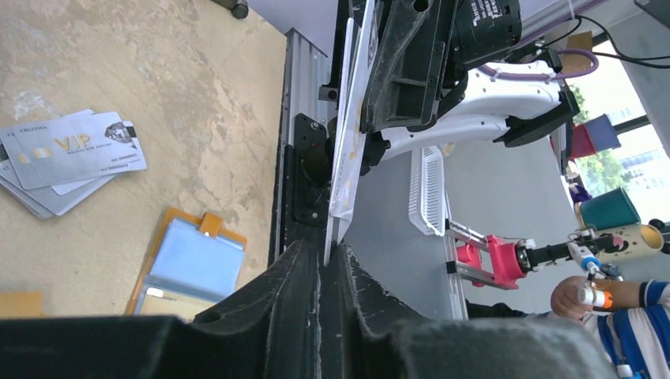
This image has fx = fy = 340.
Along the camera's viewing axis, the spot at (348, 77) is 13.1 centimeters out.
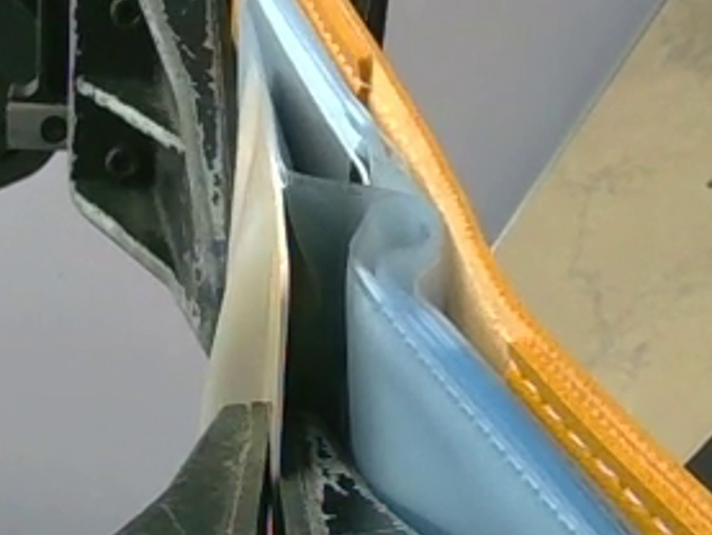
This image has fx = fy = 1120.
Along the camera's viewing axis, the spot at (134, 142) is 21.5 centimeters out.
